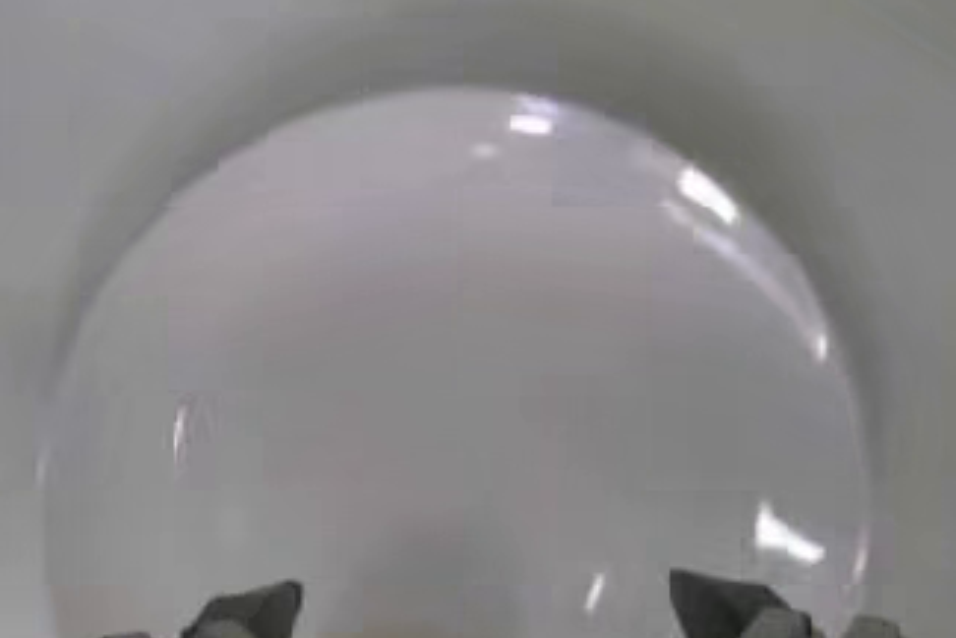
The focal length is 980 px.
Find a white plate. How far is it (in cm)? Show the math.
Position in the image: (452, 388)
Opposite edges: (60, 385), (848, 385)
Span in the image = 848 - 60 = 788 px
Physical span ~ 29.5 cm
Depth = focal length * physical span / span in the image = 980 * 29.5 / 788 = 36.7 cm
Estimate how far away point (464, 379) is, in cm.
38.6
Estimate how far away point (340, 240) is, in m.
0.372
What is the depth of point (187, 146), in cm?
37.7
